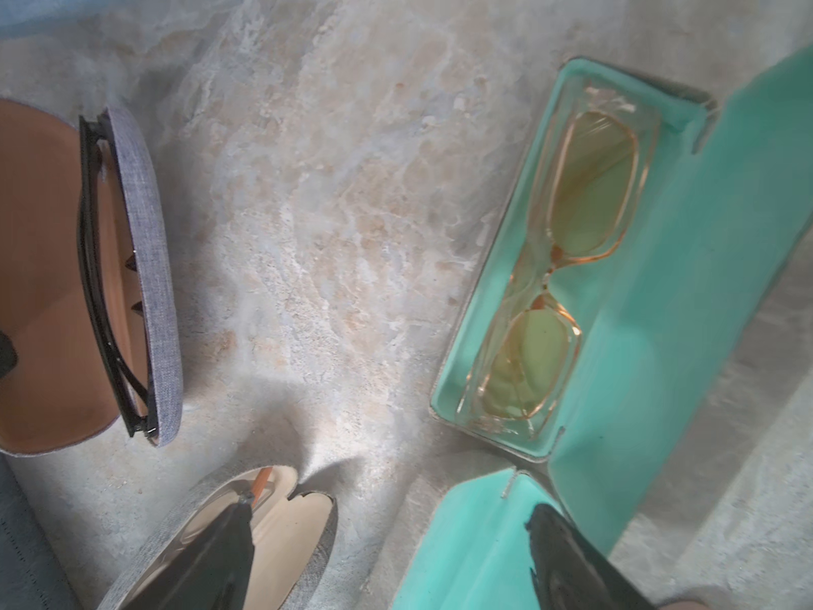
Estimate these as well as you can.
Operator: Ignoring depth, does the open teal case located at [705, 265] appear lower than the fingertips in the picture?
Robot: No.
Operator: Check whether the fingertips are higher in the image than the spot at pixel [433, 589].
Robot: Yes.
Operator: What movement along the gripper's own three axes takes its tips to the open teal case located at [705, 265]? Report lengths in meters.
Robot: 0.101 metres right, 0.053 metres up, 0.044 metres forward.
